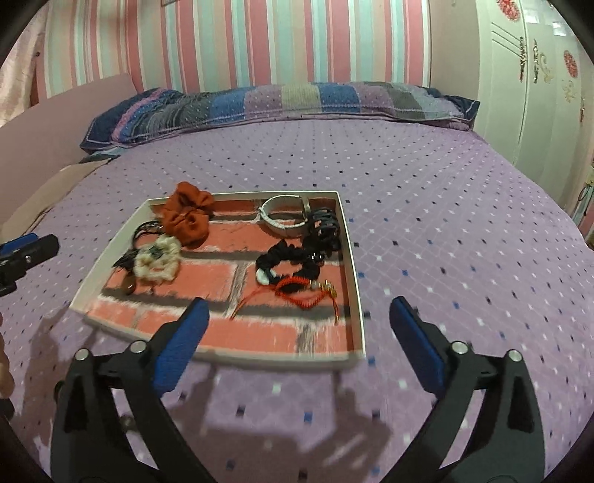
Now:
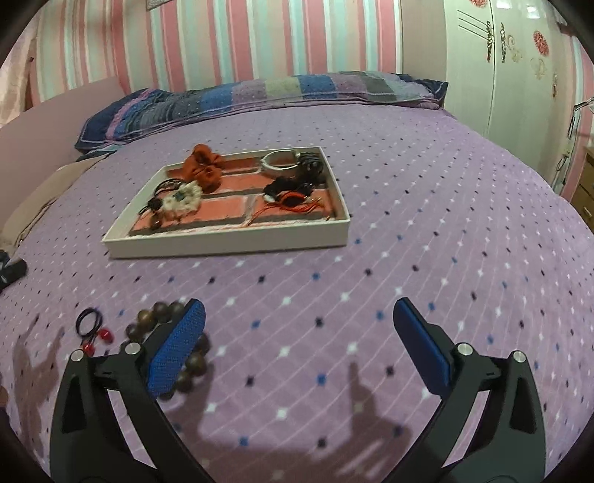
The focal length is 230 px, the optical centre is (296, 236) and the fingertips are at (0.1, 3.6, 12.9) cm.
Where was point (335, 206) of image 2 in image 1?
[349, 300]
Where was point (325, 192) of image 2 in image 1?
[338, 268]
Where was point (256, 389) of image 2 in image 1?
out of view
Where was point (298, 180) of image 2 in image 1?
[304, 247]
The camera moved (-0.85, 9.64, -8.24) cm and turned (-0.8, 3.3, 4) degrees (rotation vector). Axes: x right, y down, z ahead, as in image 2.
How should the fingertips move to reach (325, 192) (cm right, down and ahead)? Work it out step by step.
Match in image 1: (338, 268)
Lens distortion: small
Without the rotation = (338, 268) rotated by (0.8, -3.3, -4) degrees = (326, 262)
Parallax in y = 262 − 192 = 70 px
Pixels from centre = 262 − 236 = 26 px
Depth = (focal length × move down − pixels from centre × move ahead) ÷ parallax = (230 × 9.64 − 26 × (-8.24)) ÷ 70 = (2217.2 − (-214.24)) ÷ 70 = 2431.44 ÷ 70 = 34.7 cm
Right of the camera ≈ 4.4 cm
Down from the camera ≈ -6.8 cm
Offset = (right, down, depth) − fingertips = (4.4, -6.8, 34.7) − (0.1, 3.6, 12.9) = (4.3, -10.4, 21.8) cm
If I closed now, would that point be between the fingertips? no
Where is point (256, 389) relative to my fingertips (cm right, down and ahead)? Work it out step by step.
Match in image 1: out of view, so can't triangulate
Estimated depth ≈ 13.9 cm
Right of the camera ≈ -2.9 cm
Down from the camera ≈ 11.2 cm
Offset = (right, down, depth) − fingertips = (-2.9, 11.2, 13.9) − (0.1, 3.6, 12.9) = (-3.0, 7.6, 1.0) cm
If I closed now, would that point be between the fingertips? no
